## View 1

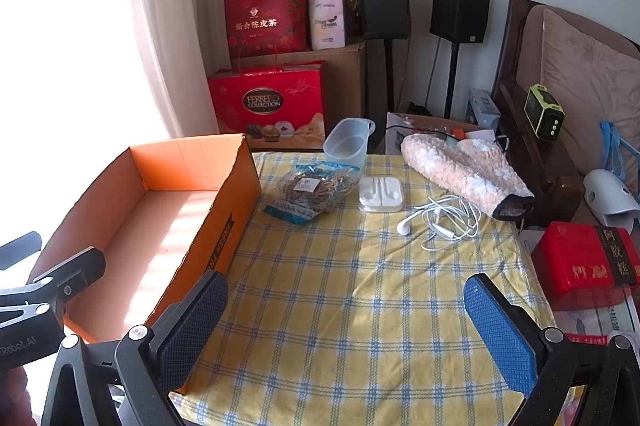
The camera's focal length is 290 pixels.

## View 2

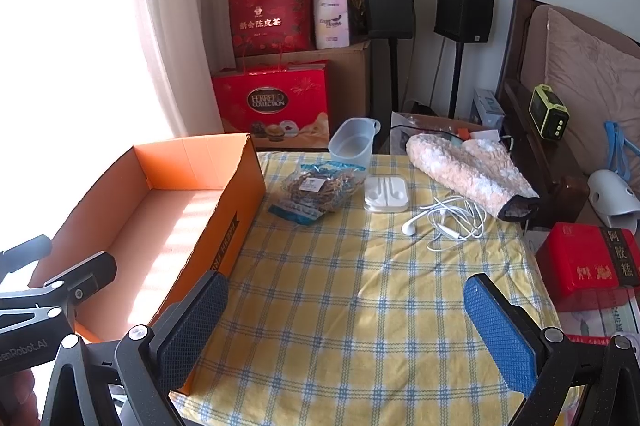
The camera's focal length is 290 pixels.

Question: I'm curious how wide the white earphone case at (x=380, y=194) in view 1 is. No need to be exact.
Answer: 0.06 metres

